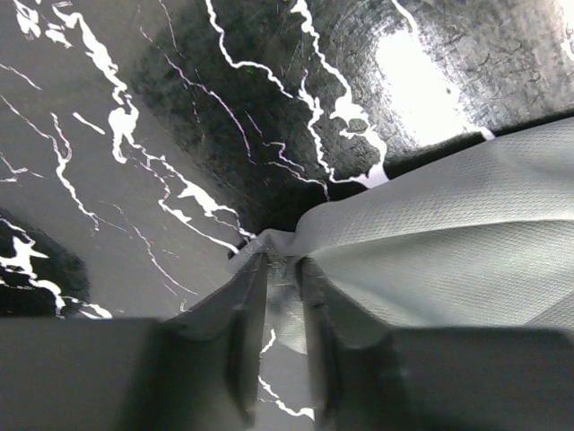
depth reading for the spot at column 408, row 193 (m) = 0.120
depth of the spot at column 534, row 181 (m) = 0.115
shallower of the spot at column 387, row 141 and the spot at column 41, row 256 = spot at column 387, row 141
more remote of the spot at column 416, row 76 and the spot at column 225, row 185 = spot at column 225, row 185
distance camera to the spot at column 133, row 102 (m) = 0.122
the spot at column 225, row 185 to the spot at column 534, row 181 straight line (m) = 0.109
